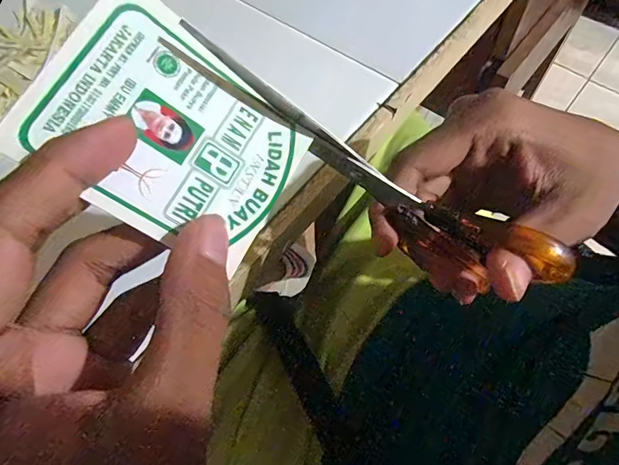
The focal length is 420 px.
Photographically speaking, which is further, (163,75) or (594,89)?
(594,89)

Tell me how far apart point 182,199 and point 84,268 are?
0.04 m

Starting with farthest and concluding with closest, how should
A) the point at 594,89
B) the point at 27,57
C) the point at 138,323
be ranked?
1. the point at 594,89
2. the point at 27,57
3. the point at 138,323

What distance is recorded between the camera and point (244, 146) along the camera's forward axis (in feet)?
0.47

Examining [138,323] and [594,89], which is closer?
[138,323]

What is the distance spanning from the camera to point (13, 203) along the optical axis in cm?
10.0

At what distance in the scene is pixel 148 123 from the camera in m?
0.13

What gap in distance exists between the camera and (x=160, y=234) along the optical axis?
132 millimetres

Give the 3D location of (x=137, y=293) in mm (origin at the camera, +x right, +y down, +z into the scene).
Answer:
(-60, 21, 148)

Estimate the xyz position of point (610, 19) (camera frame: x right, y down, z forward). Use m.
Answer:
(0.972, -0.686, 1.285)

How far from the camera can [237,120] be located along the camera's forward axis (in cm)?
14.3

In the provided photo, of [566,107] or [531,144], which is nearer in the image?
[531,144]

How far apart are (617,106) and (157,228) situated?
1471mm

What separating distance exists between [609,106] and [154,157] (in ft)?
4.75

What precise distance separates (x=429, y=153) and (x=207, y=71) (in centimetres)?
9.6

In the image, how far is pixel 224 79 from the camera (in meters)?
0.14

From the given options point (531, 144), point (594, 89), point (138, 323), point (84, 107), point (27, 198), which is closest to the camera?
point (27, 198)

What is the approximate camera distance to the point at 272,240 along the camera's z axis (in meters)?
0.22

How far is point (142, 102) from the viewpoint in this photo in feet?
0.43

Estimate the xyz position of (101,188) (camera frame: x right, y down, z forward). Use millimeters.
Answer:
(-61, -13, 125)

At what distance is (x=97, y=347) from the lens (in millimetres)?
136

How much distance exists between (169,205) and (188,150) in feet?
0.06

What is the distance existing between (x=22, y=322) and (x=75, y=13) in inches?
10.99
